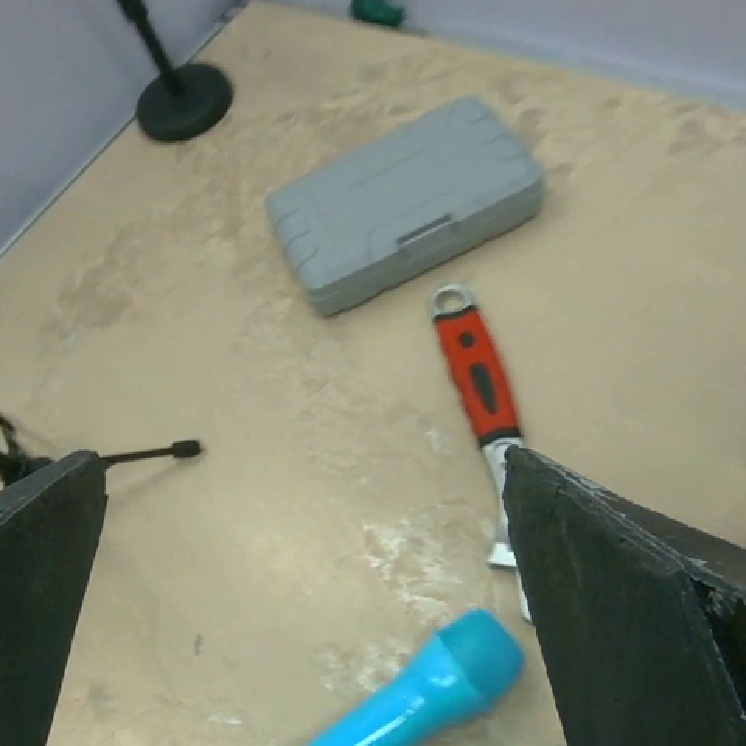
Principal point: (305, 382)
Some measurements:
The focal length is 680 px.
### How many mm is the blue microphone from the camera along each axis? The axes are x right, y down, z forward; give signed x, y, z.
(83, 149, 350)

